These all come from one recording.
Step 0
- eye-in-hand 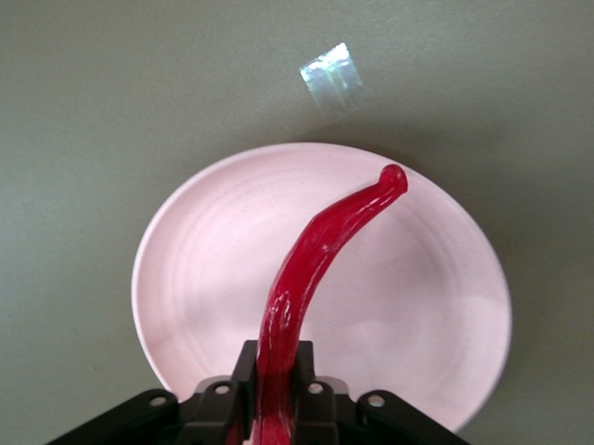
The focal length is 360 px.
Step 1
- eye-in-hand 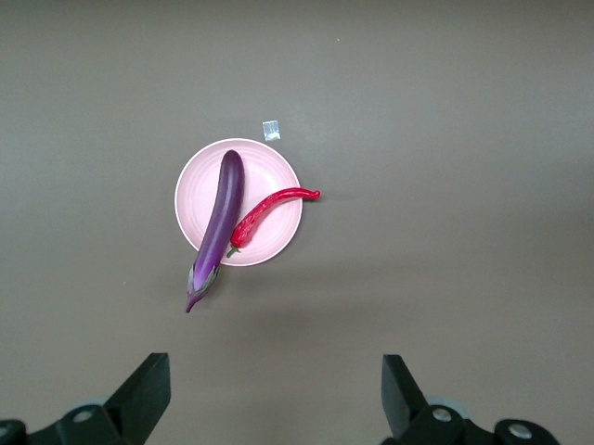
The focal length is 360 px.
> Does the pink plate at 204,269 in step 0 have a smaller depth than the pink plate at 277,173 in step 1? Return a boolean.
True
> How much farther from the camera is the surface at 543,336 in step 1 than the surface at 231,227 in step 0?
15.9 in.
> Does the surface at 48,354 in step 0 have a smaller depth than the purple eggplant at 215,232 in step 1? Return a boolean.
True
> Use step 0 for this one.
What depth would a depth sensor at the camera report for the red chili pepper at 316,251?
5.6 in.
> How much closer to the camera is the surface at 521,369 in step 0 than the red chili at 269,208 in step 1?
13.7 in.
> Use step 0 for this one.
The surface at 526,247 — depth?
7.2 in.
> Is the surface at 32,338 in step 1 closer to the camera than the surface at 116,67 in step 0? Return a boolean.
False
